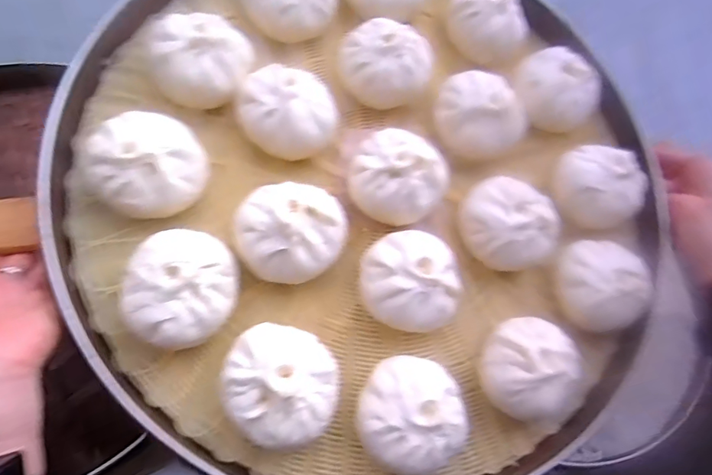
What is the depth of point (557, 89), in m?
0.391
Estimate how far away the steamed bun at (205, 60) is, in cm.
34.7
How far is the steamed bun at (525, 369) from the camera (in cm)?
33.1
